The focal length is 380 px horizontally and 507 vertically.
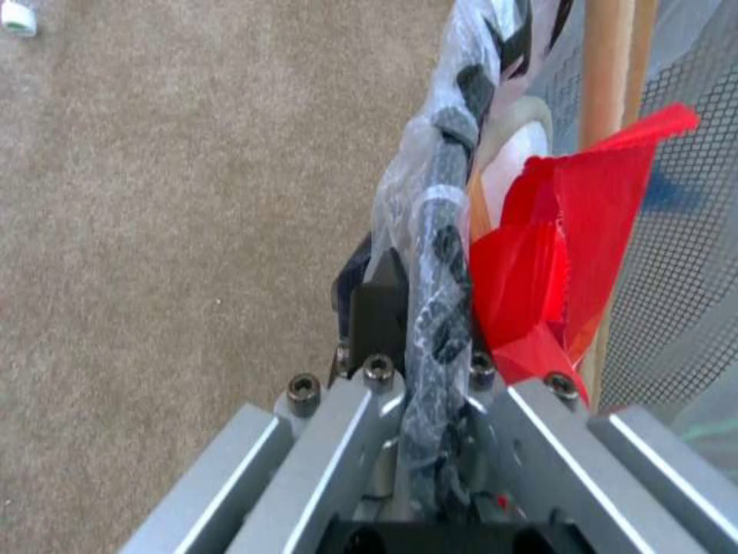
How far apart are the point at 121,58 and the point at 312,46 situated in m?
0.263

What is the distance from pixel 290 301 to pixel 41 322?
26.0cm

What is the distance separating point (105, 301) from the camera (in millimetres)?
411

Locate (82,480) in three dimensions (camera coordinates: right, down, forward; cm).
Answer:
(-28.0, 14.8, 36.4)

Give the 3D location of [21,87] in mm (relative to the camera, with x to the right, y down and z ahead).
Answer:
(-435, -180, 466)

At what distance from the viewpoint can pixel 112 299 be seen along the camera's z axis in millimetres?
413

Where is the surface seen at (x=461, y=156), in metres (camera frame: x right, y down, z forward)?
(0.029, -0.028, 0.115)

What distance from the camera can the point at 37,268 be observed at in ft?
1.335

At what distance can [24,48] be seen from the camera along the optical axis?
0.483 metres

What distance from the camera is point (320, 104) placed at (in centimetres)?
54.4

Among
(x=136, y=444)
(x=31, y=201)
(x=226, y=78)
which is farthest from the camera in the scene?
(x=226, y=78)

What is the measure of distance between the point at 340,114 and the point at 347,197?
0.105m

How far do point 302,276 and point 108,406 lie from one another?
0.228 m

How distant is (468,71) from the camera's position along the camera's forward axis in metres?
0.119

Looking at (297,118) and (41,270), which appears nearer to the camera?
(41,270)

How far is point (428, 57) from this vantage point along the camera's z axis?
607 mm

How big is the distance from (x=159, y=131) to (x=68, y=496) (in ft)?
1.074

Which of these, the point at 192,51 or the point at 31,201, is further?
the point at 192,51

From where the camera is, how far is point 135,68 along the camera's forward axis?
50.4 cm

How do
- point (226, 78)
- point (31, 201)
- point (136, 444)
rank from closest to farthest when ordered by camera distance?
point (136, 444) < point (31, 201) < point (226, 78)

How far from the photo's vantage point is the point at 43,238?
0.418 m

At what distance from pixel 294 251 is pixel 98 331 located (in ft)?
0.724

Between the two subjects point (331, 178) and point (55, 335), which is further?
point (331, 178)
